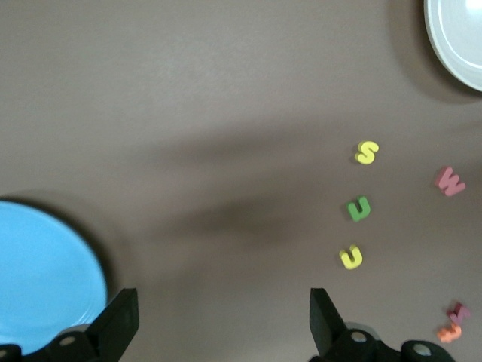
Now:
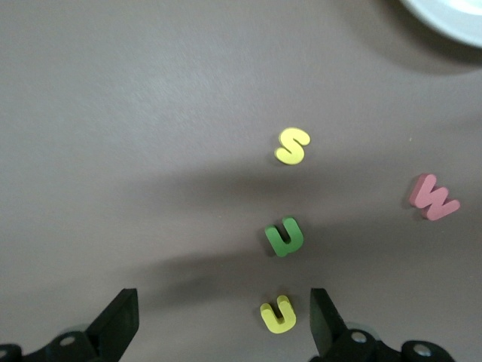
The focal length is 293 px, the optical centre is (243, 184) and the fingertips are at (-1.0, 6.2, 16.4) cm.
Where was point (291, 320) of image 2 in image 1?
[359, 260]
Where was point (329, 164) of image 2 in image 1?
[388, 162]
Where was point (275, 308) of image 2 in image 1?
[349, 253]
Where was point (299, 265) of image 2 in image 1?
[365, 226]
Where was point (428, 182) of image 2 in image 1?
[447, 172]
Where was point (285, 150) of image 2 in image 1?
[363, 155]
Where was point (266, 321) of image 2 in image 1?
[345, 261]
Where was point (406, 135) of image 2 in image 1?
[435, 142]
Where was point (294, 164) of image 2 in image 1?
[367, 164]
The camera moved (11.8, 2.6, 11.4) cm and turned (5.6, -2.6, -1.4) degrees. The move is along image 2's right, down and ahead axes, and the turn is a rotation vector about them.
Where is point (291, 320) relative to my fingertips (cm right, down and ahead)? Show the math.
In image 1: (359, 260)
Lens distortion: small
With the camera's turn undone = (359, 260) rotated by (-5.6, 2.6, 1.4) degrees = (376, 296)
Disparity in x = 376 − 291 = 85 px
Pixels from centre = 376 − 243 = 133 px
Depth = (focal length × move right − pixels from centre × move ahead) / disparity = (293 × 11.8 − 133 × 11.4) / 85 = (3457.4 − 1516.2) / 85 = 1941.2 / 85 = 22.8 cm
Right of the camera = (x − centre x) × depth / focal length = (291 − 243) × 22.8 / 293 = 3.7 cm
Down from the camera = (y − centre y) × depth / focal length = (320 − 184) × 22.8 / 293 = 10.6 cm
From the fingertips = (right, down, depth) − fingertips = (3.7, 10.6, 22.8) − (-1.0, 6.2, 16.4) = (4.7, 4.4, 6.4) cm
Between the fingers? no
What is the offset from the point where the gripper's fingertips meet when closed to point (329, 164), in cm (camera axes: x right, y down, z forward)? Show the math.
In image 1: (388, 162)
Lens distortion: small
With the camera's turn undone = (388, 162) rotated by (-5.6, 2.6, 1.4) degrees = (405, 194)
Disparity in x = 405 − 329 = 76 px
Pixels from centre = 405 − 243 = 162 px
Depth = (focal length × move right − pixels from centre × move ahead) / disparity = (293 × 11.8 − 162 × 11.4) / 76 = (3457.4 − 1846.8) / 76 = 1610.6 / 76 = 21.2 cm
Right of the camera = (x − centre x) × depth / focal length = (329 − 243) × 21.2 / 293 = 6.2 cm
Down from the camera = (y − centre y) × depth / focal length = (164 − 184) × 21.2 / 293 = -1.4 cm
From the fingertips = (right, down, depth) − fingertips = (6.2, -1.4, 21.2) − (-1.0, 6.2, 16.4) = (7.2, -7.6, 4.8) cm
Between the fingers? no
